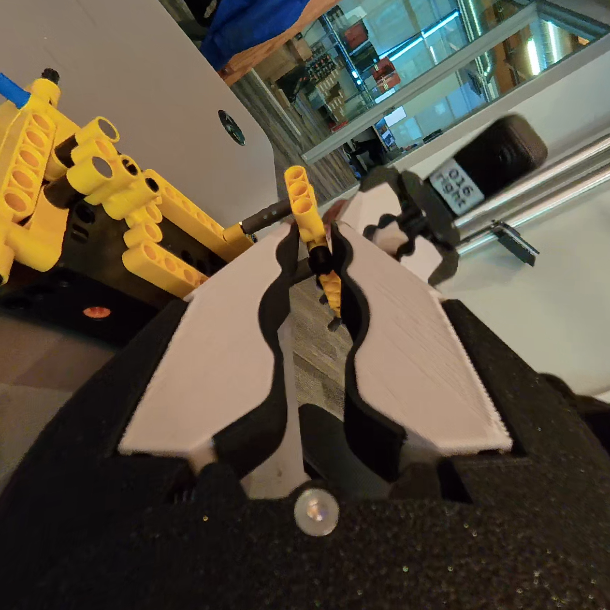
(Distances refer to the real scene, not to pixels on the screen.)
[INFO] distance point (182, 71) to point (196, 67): 4 centimeters
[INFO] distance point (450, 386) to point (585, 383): 261 centimeters
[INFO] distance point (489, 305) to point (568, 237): 69 centimeters
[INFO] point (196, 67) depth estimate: 31 centimeters
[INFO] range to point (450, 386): 8 centimeters
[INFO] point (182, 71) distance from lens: 29 centimeters
